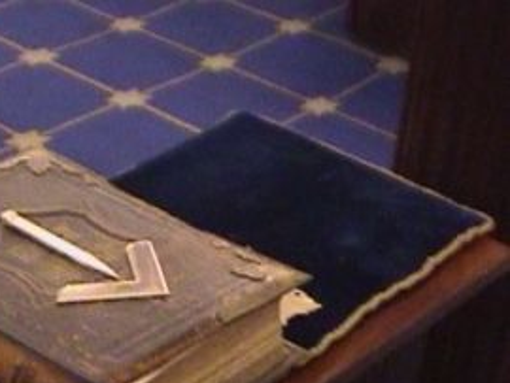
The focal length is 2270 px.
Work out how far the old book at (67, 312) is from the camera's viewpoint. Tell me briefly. 1.80m, roughly.
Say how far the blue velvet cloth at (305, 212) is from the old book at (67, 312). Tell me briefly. 0.38m
